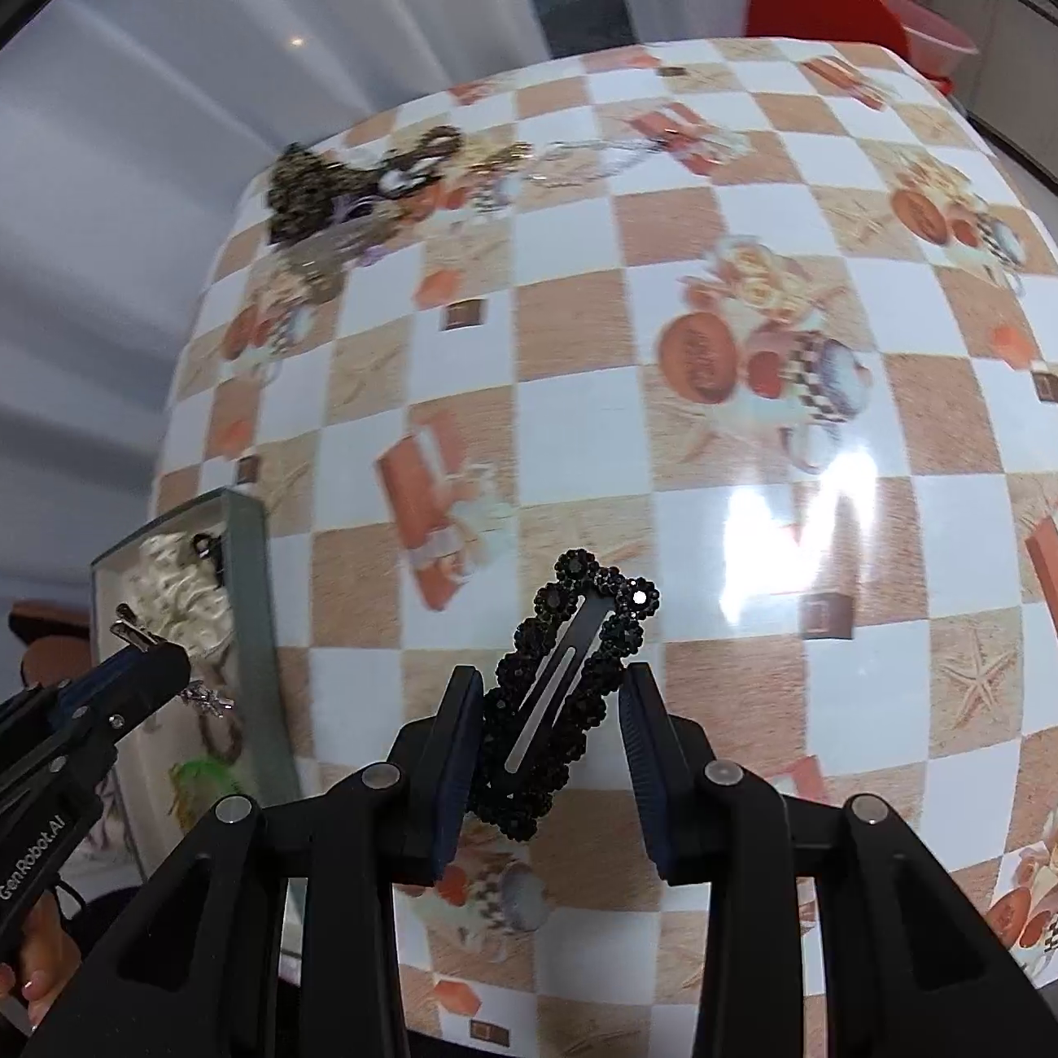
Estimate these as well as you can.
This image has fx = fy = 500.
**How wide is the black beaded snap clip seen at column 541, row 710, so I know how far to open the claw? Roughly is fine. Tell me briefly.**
Approximately 3 centimetres.

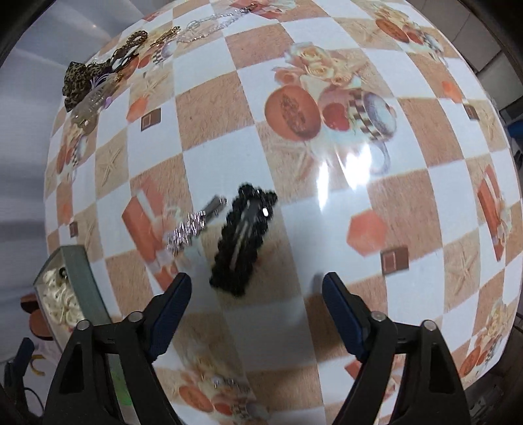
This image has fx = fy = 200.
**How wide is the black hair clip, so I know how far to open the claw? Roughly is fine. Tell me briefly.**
Approximately 3 centimetres.

